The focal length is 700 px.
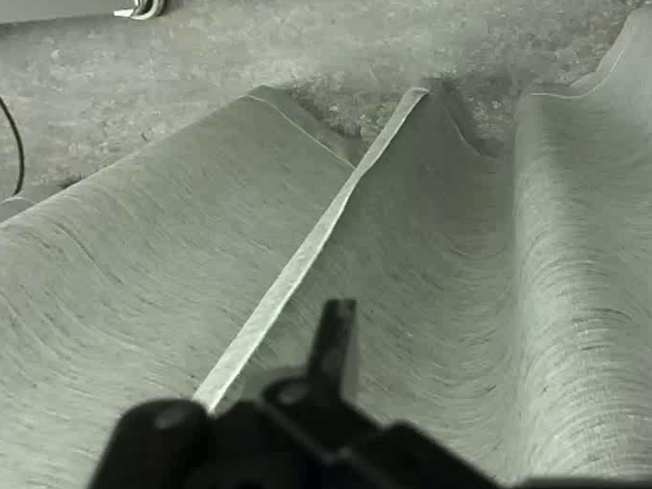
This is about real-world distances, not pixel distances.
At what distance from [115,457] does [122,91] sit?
143.0 cm

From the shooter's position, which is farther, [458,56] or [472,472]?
[458,56]

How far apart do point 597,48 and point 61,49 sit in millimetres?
1031

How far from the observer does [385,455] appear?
0.093 meters

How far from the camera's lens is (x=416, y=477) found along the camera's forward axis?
8.8cm

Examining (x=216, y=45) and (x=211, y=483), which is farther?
(x=216, y=45)

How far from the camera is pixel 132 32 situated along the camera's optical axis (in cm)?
139.3

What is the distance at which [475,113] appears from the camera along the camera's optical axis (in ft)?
4.121

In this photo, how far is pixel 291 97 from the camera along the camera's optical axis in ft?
4.422

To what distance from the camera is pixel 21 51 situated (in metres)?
1.474

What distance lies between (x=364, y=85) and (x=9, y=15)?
1.921 ft

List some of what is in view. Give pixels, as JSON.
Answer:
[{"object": "curtain", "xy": [595, 270]}]

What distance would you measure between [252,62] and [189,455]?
1302 millimetres

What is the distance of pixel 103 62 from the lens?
56.32 inches

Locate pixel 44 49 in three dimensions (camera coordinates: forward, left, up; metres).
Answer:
(1.459, 0.555, 0.388)

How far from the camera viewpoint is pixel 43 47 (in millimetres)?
1457

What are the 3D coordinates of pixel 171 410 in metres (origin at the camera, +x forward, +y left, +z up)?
(0.110, 0.023, -0.025)
